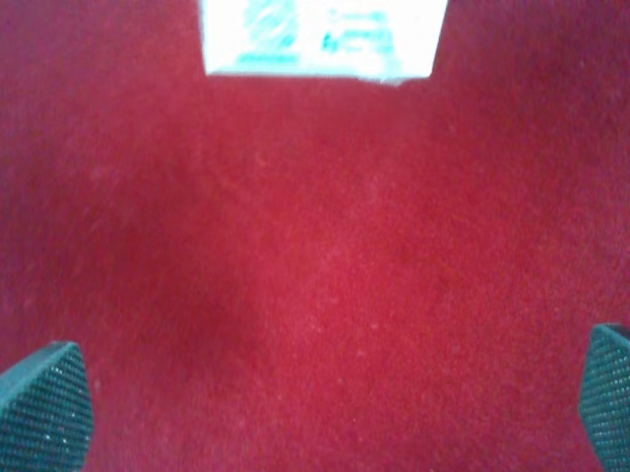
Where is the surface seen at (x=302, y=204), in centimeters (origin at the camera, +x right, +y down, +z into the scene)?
(-1.0, -2.1, 38.3)

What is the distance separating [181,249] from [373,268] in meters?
0.128

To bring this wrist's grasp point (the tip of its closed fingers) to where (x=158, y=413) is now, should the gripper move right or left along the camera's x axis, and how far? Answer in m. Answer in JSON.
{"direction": "left", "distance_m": 0.101}

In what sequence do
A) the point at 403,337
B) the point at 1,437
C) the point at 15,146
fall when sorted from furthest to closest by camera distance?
the point at 15,146 > the point at 403,337 > the point at 1,437

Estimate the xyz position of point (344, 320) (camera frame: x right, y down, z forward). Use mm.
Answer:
(15, 49, 357)

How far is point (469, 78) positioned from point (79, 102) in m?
0.278

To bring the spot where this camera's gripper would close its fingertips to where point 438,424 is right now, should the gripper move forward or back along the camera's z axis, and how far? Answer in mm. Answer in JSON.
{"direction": "forward", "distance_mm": 211}

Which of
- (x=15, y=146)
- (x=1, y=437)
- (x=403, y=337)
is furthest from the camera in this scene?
(x=15, y=146)

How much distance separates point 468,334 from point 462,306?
0.64 inches

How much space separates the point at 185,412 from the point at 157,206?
137 millimetres

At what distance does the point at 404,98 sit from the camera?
0.385 meters

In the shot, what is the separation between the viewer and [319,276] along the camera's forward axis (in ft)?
1.206

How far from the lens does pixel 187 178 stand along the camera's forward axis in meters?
0.407

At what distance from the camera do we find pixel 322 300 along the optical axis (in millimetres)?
363

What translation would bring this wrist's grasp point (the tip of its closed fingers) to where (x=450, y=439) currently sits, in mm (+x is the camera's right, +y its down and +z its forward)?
(68, 81, 207)

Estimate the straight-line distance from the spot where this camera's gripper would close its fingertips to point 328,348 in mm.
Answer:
238

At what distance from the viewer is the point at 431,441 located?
0.329 metres

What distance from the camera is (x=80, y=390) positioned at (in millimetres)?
116

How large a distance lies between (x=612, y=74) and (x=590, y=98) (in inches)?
0.79

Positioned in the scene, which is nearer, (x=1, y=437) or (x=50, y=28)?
(x=1, y=437)

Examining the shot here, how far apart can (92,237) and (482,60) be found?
0.926ft

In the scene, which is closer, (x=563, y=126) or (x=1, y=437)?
(x=1, y=437)

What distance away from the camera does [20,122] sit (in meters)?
0.453

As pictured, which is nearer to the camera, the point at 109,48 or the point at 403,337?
the point at 403,337

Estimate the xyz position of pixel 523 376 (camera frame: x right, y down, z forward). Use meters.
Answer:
(0.111, 0.075, 0.327)

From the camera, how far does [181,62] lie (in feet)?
1.419

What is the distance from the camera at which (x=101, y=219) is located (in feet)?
1.359
